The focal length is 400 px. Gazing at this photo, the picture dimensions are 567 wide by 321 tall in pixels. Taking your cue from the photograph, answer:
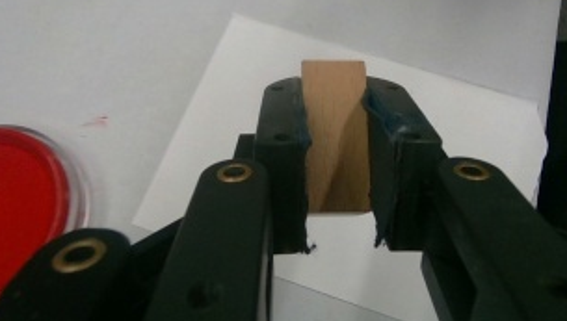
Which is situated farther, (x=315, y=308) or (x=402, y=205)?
(x=315, y=308)

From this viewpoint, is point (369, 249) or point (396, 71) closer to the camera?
point (369, 249)

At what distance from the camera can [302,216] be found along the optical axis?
8.4 centimetres

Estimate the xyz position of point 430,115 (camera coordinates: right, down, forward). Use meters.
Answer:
(0.067, -0.020, 0.179)

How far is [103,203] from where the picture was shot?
0.590ft

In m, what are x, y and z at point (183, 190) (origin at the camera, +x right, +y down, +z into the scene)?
(-0.043, 0.013, 0.179)

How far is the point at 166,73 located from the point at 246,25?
0.046m

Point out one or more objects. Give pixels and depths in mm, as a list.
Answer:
- small tan wooden block [335, 134]: 96 mm
- paper [474, 115]: 178 mm

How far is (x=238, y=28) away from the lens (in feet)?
0.662

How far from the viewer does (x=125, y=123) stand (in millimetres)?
191

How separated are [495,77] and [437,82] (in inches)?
1.09

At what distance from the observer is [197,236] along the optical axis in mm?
62

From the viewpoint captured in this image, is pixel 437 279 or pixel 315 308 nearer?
pixel 437 279

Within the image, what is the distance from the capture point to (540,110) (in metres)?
0.176

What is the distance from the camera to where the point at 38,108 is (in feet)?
0.647

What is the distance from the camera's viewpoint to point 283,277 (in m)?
0.164

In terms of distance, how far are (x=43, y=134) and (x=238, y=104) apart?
90mm

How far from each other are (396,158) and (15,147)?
167mm
